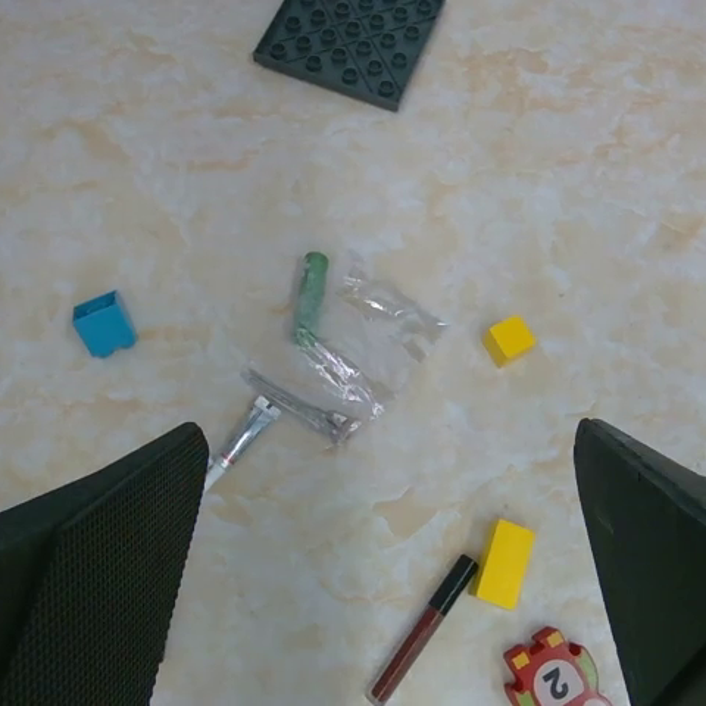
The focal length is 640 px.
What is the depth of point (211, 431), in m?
0.431
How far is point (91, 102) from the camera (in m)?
0.510
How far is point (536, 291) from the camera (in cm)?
48.2
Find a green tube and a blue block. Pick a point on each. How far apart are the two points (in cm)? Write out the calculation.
Green tube: pixel (312, 287), depth ≈ 45.4 cm
Blue block: pixel (100, 316), depth ≈ 42.1 cm
Offset across the image ≈ 13.9 cm
Depth offset = 45.4 - 42.1 = 3.3 cm
Total distance = √(offset across the image² + depth offset²) = √(13.9² + 3.3²) = 14.3 cm
